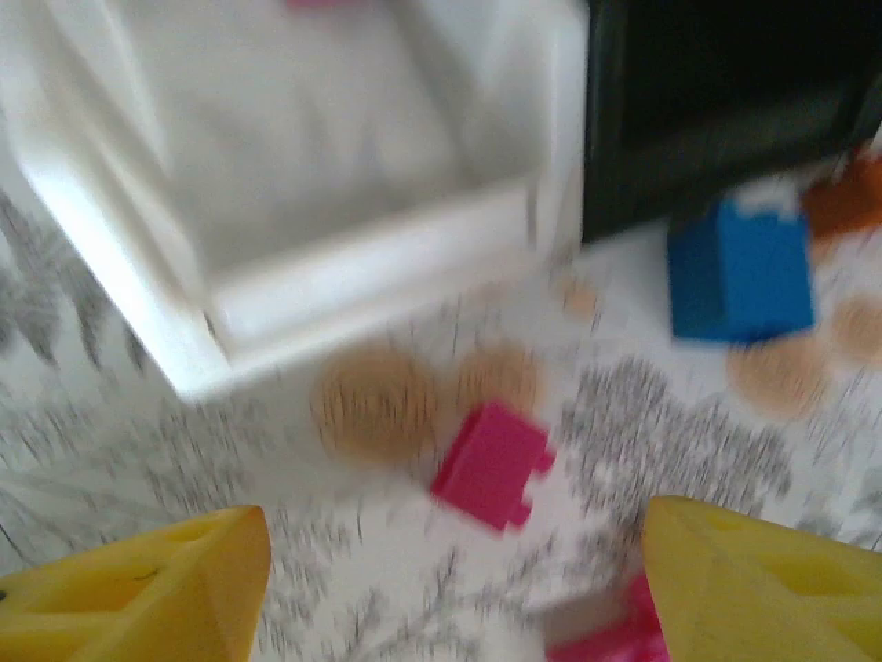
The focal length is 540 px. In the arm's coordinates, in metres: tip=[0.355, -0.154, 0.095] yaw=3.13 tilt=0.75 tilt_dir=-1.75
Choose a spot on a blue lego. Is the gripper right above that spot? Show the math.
Blue lego: at (739, 276)
Spot straight below the gripper: (415, 512)
Error right in the image ≈ 0.098 m
Error up in the image ≈ 0.070 m
Image right, in the arm's axes = (cos(yaw), sin(yaw)) = (cos(3.13), sin(3.13)) = (-1.000, 0.012)
Image up, in the arm's axes = (-sin(yaw), cos(yaw)) = (-0.012, -1.000)
Move = error right × image right + error up × image up = 0.098 × (-1.000, 0.012) + 0.070 × (-0.012, -1.000) = (-0.099, -0.069) m
Target = tip + move = (0.355, -0.154) + (-0.099, -0.069) = (0.256, -0.223) m
Length of the move = √((-0.099)² + (-0.069)²) = 0.121 m
Lined up (within 0.02 m)? 0.121 ≥ 0.02, so no
